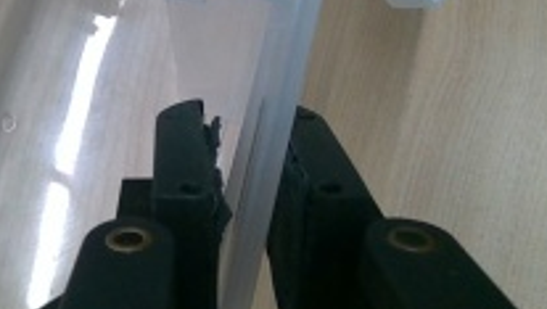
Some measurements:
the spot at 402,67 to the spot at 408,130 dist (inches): 0.8
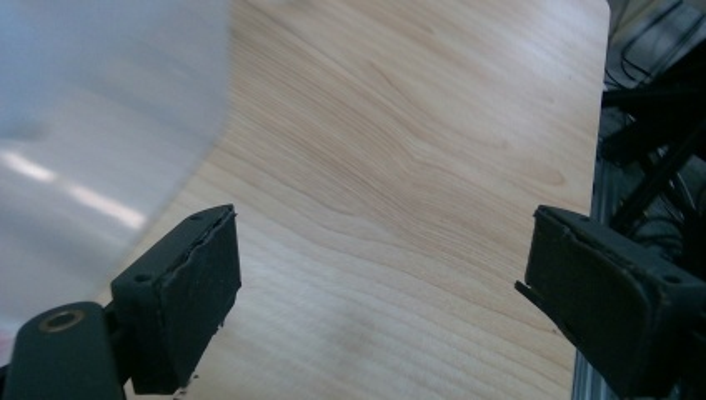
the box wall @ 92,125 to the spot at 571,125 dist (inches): 11.2
